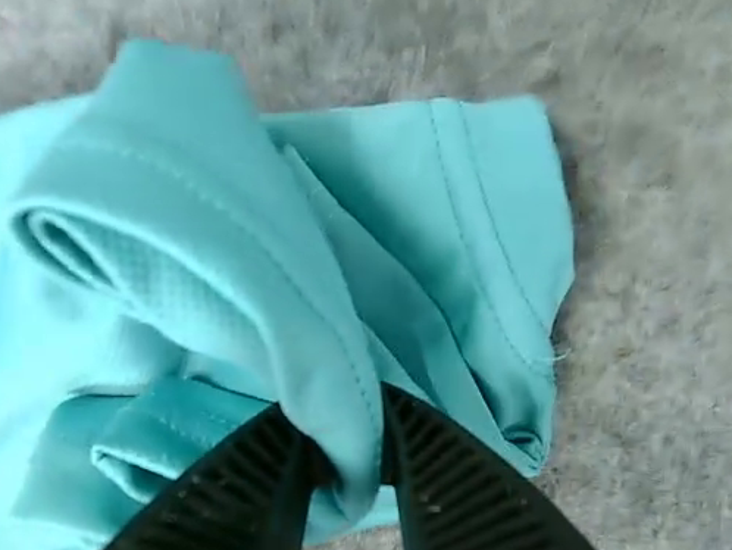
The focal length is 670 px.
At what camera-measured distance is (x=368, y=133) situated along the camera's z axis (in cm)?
15.1

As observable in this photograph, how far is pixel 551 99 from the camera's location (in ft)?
0.556

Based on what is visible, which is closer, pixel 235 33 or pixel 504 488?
pixel 504 488

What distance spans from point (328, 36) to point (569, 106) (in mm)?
63

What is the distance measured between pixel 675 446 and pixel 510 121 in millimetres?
111

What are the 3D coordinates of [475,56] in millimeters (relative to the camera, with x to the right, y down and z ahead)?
(27, -54, 167)

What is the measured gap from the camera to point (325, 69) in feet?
0.547

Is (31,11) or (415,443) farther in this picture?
(31,11)

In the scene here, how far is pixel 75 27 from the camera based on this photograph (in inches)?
6.41

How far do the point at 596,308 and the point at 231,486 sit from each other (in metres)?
0.121

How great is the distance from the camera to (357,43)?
0.543 ft

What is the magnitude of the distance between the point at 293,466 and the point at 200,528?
1.8 centimetres

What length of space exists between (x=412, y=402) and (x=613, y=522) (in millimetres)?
116

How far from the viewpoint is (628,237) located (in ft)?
0.584

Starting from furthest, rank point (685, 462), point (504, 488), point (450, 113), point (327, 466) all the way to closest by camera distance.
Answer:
point (685, 462), point (450, 113), point (327, 466), point (504, 488)

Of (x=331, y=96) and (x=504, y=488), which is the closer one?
(x=504, y=488)

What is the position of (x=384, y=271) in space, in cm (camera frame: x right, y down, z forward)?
(0.4, -0.1, 15.1)

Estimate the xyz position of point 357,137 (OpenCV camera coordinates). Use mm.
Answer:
(-2, -31, 151)

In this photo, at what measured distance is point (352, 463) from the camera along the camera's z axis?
11.7 centimetres

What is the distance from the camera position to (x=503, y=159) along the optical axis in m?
0.151

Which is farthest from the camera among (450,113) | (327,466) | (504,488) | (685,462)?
(685,462)

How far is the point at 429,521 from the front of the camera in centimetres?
9.0

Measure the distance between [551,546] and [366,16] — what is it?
0.419ft
